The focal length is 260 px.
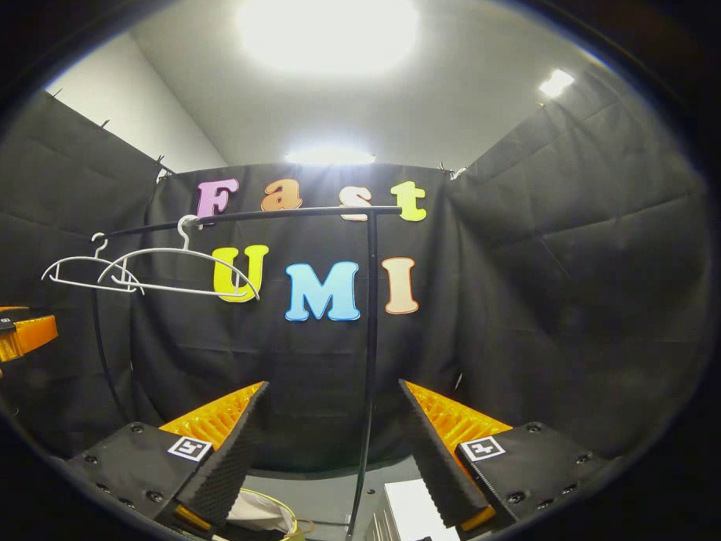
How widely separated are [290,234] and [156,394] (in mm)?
1161

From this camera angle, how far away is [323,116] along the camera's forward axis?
2.159 meters

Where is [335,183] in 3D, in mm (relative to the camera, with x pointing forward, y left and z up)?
(1211, 123, 506)

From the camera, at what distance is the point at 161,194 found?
1109mm

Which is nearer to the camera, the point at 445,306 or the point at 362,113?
the point at 445,306

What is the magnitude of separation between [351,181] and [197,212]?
85.5 cm

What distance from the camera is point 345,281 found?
1.054m

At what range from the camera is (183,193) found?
3.750ft

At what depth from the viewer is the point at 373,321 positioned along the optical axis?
0.436m

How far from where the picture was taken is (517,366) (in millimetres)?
631

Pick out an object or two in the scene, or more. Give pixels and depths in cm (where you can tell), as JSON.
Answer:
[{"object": "rail", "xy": [271, 214], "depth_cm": 46.3}, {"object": "white box", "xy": [416, 505]}, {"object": "yellow-rimmed hamper", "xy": [262, 524]}]

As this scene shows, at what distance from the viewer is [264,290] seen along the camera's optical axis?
1.027m

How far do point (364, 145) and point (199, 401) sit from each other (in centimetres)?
310.0

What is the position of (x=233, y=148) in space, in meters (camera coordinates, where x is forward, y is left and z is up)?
(2.549, 1.568, 1.807)

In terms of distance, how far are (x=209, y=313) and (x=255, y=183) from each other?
80.3cm

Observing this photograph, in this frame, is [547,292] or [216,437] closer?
[216,437]

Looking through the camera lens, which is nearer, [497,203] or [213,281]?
[497,203]

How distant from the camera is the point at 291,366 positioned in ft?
3.063
